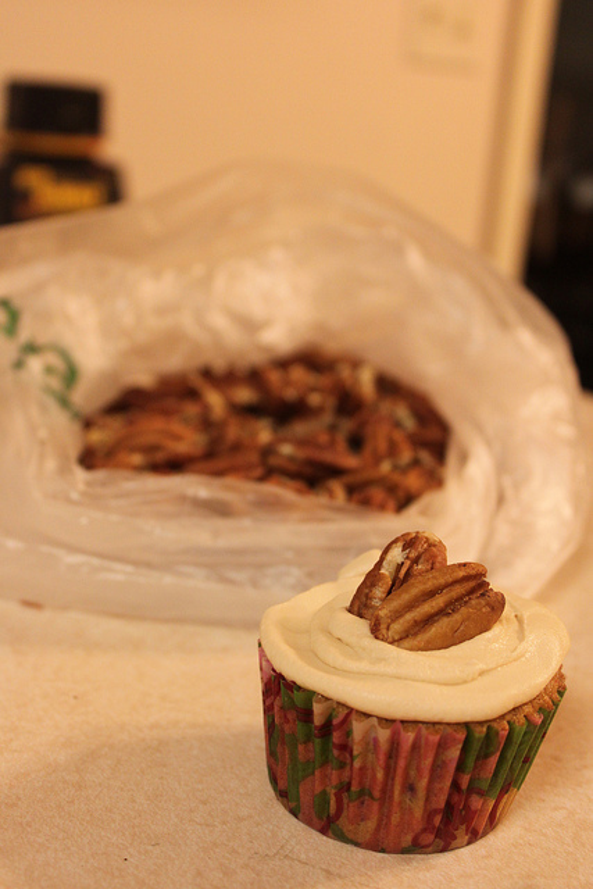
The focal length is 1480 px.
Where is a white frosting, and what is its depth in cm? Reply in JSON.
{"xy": [402, 673], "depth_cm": 32.0}
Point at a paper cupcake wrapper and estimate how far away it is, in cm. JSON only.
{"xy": [390, 771], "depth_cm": 32.4}
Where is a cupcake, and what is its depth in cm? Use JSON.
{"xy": [407, 699], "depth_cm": 31.6}
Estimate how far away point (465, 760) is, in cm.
32.2
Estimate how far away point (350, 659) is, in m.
0.324
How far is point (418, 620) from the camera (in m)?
0.328
